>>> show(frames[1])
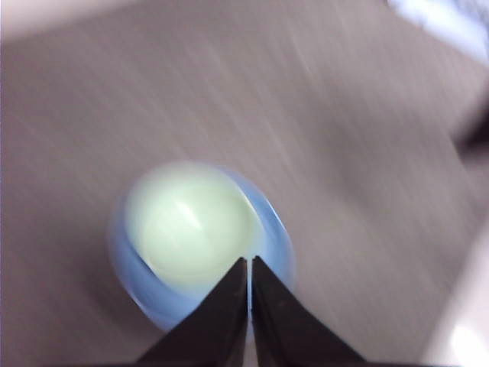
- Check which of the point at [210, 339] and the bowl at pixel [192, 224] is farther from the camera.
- The bowl at pixel [192, 224] is farther.
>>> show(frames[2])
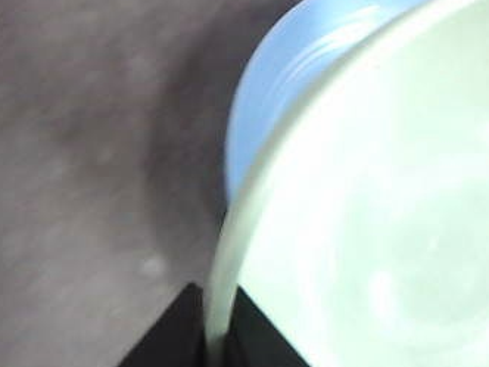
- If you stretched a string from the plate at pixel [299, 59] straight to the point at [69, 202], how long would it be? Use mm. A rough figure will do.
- 125 mm or so.
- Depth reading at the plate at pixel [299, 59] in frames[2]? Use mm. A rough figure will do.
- I'd estimate 314 mm.
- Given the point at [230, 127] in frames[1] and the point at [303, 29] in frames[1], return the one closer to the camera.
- The point at [230, 127] in frames[1] is closer.
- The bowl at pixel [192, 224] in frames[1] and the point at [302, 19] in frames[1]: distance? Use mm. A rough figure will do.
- My estimate is 585 mm.
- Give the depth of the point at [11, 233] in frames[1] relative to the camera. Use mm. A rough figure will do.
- About 393 mm.
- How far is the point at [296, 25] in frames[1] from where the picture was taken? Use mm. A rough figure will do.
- It's 761 mm away.
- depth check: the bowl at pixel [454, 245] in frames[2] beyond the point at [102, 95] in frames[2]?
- No.
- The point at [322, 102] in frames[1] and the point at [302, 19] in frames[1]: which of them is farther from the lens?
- The point at [302, 19] in frames[1] lies farther out.
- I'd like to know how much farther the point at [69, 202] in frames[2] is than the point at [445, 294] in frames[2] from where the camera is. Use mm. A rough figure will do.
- My estimate is 115 mm.
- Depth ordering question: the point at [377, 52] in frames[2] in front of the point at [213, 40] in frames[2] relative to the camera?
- Yes.
